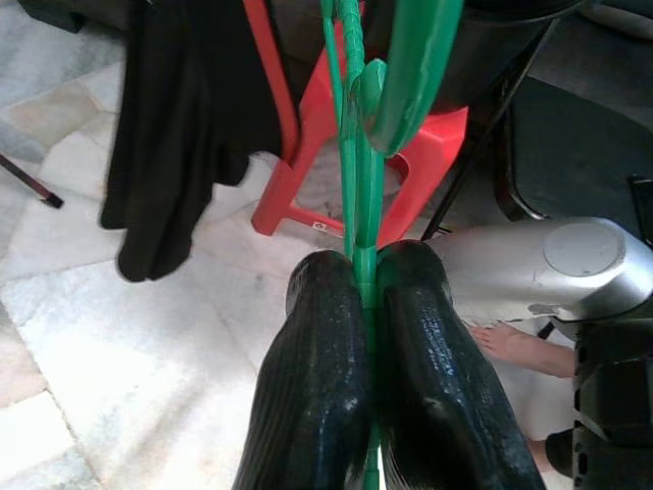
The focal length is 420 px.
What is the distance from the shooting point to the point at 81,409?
73.7cm

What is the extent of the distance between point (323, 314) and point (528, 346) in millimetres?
932

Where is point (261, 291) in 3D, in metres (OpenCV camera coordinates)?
(-0.161, 0.107, 0.927)

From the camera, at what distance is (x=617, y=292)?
0.984ft

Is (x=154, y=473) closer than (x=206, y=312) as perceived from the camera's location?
Yes

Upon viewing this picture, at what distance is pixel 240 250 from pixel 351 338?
0.916 metres

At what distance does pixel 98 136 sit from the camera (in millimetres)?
976

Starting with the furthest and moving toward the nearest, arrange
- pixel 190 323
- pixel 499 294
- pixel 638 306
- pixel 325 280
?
pixel 190 323 → pixel 499 294 → pixel 638 306 → pixel 325 280

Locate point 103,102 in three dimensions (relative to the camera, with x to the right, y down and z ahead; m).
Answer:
(-0.571, -0.349, 1.019)

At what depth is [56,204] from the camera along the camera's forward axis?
2.844ft

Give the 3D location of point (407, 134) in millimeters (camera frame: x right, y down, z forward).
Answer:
(11, -17, 64)

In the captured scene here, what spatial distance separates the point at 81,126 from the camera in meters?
0.975

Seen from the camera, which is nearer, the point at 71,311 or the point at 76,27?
the point at 71,311

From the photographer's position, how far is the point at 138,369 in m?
0.792

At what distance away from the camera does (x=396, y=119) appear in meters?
0.061

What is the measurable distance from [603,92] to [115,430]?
121.1cm

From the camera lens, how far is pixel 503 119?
0.805 m

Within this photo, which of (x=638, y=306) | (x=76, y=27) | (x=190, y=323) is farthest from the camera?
(x=76, y=27)

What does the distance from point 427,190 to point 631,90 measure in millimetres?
572

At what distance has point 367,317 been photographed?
3.14 inches

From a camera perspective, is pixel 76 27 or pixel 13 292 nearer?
pixel 13 292

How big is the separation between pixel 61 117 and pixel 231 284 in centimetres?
57.0

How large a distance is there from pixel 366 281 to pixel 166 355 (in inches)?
32.82
